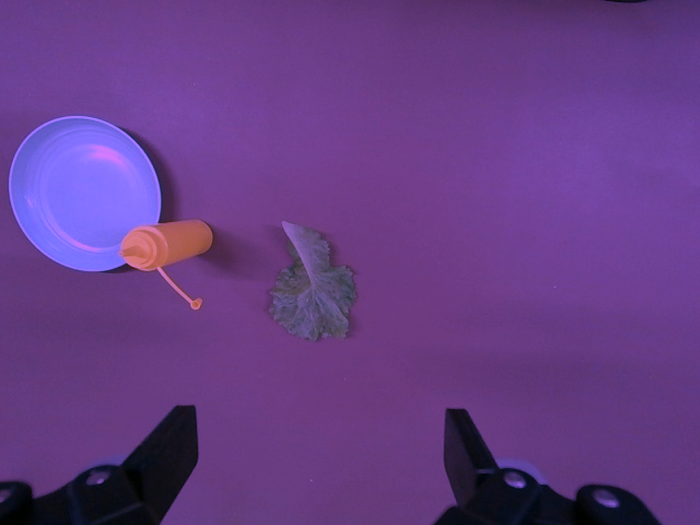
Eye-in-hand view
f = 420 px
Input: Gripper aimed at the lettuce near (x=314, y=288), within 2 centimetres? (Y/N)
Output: N
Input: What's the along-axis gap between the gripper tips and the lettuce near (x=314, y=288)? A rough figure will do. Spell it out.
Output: forty centimetres
